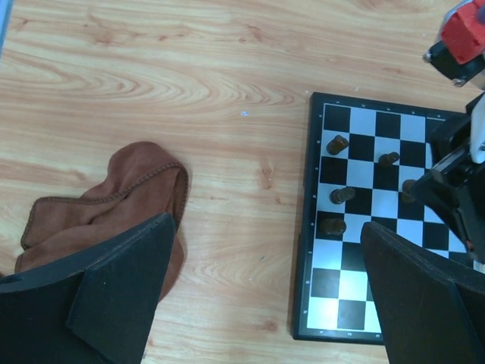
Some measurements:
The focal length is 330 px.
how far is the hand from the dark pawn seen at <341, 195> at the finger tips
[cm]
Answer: 20.6 centimetres.
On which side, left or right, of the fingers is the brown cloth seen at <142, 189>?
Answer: Left.
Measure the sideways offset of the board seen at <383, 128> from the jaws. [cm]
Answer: 13.5 centimetres right.
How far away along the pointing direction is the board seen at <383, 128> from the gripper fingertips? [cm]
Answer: 22.4 centimetres.
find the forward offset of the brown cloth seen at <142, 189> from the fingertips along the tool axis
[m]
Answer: 0.122 metres.
